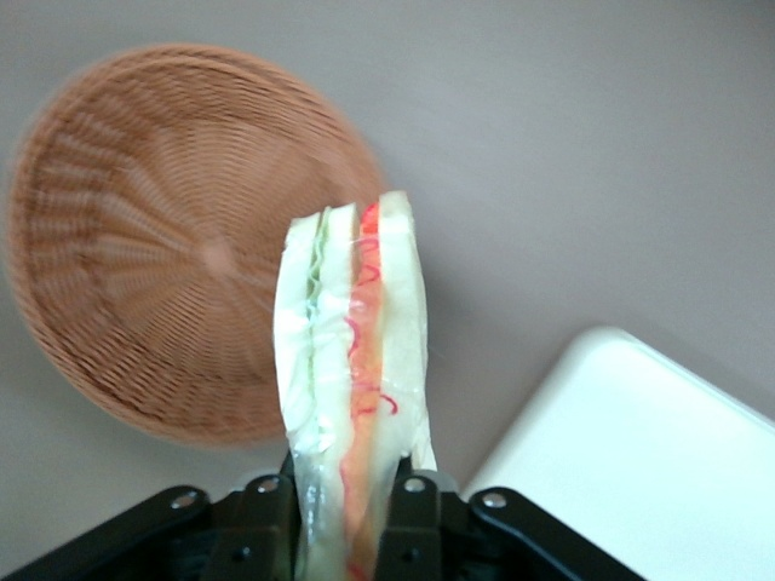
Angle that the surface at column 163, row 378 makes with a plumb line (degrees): 40 deg
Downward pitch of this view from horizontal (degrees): 78 deg
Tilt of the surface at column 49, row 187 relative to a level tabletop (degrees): 54 deg
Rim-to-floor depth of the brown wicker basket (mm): 47 mm
